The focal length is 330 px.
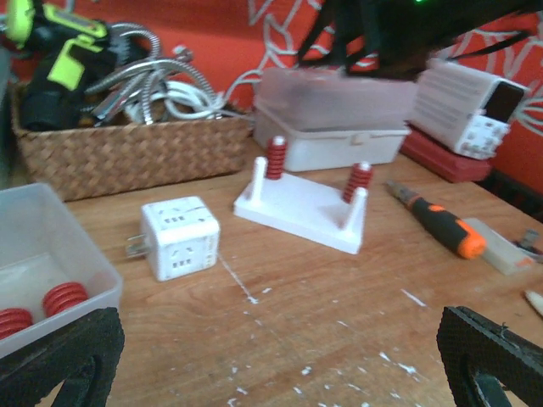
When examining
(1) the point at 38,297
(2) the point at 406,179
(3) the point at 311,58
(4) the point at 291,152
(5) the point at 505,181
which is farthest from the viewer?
(5) the point at 505,181

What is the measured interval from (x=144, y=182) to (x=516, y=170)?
2.311 ft

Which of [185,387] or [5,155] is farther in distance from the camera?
[5,155]

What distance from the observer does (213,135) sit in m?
0.425

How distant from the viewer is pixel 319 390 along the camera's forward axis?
0.248 metres

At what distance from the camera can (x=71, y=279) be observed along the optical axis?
0.281 meters

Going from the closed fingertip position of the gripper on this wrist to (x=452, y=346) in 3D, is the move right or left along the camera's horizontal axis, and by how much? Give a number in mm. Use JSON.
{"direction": "right", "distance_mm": 46}

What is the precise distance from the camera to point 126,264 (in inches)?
12.38

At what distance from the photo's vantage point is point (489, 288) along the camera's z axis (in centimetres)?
38.7

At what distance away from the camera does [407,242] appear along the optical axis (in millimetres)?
434

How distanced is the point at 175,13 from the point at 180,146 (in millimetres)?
246

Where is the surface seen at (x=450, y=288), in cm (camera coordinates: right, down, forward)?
(19.7, 9.2, 37.3)

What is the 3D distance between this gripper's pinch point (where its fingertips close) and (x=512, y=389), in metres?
0.055

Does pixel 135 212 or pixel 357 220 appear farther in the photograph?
pixel 357 220

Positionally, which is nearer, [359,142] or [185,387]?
[185,387]

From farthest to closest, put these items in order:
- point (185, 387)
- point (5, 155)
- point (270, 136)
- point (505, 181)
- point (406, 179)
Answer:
point (505, 181), point (406, 179), point (270, 136), point (5, 155), point (185, 387)

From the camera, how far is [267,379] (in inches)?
9.73

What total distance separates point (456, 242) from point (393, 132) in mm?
248

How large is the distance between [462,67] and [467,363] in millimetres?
704

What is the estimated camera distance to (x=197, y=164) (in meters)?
0.433

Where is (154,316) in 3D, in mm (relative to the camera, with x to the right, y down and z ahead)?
(-102, 91, 273)

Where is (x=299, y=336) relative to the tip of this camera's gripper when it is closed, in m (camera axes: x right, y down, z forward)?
(0.018, 0.077, 0.189)

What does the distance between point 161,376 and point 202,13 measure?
20.27 inches

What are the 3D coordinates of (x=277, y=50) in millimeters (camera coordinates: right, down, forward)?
(-1, -290, 607)

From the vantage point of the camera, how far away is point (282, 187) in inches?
18.11

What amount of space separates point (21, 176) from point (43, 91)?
119mm

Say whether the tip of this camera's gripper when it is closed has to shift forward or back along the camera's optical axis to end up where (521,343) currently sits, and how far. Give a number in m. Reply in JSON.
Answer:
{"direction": "back", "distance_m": 0.028}
